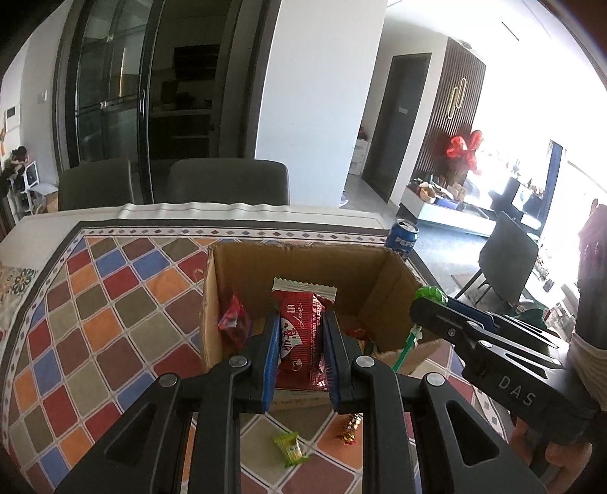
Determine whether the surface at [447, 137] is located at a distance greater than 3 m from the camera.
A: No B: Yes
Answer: A
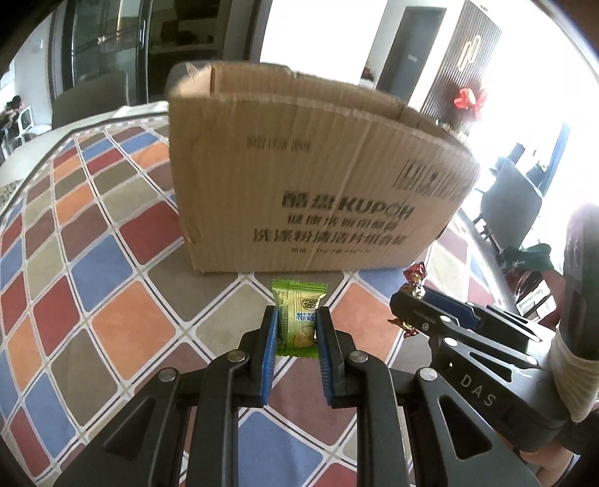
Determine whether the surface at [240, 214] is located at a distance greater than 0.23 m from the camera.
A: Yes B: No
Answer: B
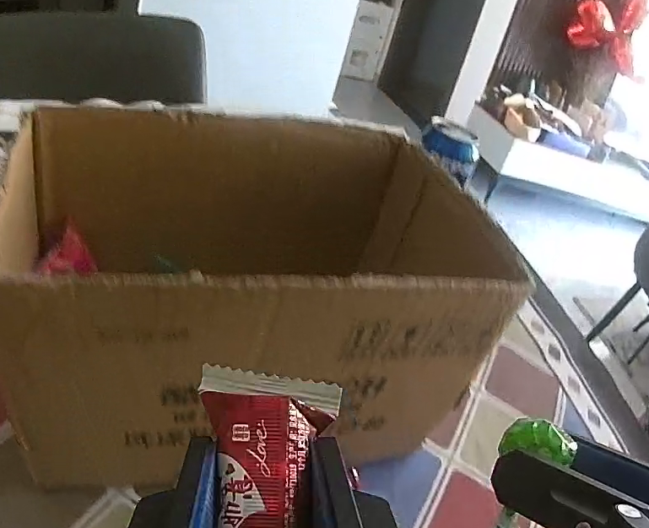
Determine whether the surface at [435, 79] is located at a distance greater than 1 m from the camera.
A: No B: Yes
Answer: B
